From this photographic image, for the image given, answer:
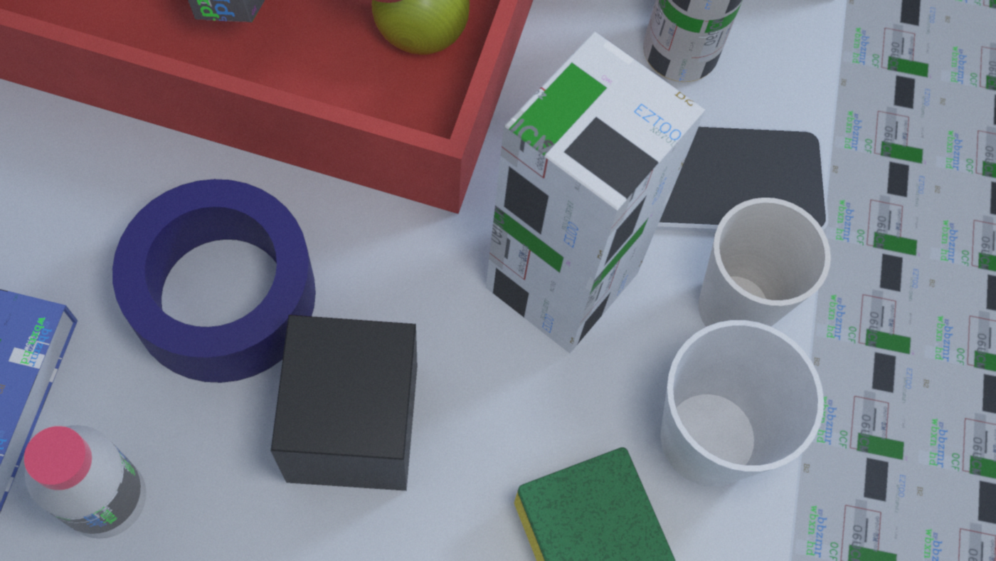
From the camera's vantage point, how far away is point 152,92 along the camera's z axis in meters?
0.746

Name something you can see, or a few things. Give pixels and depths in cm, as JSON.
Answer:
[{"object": "cup", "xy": [763, 263], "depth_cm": 74.0}, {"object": "box", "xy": [346, 403], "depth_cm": 64.3}]

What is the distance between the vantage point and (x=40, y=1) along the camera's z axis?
81.4cm

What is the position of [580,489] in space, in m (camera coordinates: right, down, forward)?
(0.046, 0.117, 0.671)

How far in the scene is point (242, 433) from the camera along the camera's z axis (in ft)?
2.334

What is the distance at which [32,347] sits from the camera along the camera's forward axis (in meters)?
0.697

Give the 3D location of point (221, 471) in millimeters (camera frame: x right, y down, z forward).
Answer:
(-162, 112, 702)

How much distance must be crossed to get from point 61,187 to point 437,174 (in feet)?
0.803

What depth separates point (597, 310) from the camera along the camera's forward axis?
71.5 centimetres

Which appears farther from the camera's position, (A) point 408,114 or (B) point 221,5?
(A) point 408,114

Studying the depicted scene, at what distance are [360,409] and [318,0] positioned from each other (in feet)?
1.064

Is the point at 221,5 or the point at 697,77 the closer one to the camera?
the point at 221,5

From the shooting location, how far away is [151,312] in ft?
2.253

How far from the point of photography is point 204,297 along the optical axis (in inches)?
29.25

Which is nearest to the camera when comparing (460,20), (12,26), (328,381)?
(328,381)

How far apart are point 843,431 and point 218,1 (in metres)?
1.219

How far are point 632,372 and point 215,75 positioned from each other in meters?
0.309

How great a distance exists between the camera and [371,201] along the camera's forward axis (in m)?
0.774
